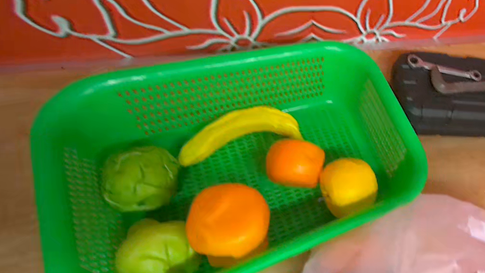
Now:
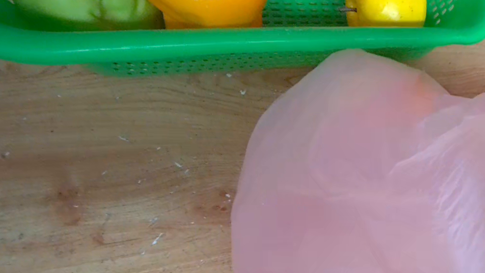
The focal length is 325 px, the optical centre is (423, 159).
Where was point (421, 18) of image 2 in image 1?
[374, 189]
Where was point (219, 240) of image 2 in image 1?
out of view
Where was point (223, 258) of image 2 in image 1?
out of view
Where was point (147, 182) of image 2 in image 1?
out of view
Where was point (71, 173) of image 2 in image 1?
out of view
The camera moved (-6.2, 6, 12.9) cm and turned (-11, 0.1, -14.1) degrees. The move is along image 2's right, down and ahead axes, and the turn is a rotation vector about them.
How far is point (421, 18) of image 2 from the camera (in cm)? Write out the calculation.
Same point in image 1: (374, 189)
Lens distortion: small, but non-square pixels can throw off triangulation
Depth ≈ 30.1 cm
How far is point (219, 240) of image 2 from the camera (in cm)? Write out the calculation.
Same point in image 1: out of view, so can't triangulate
Depth ≈ 25.4 cm
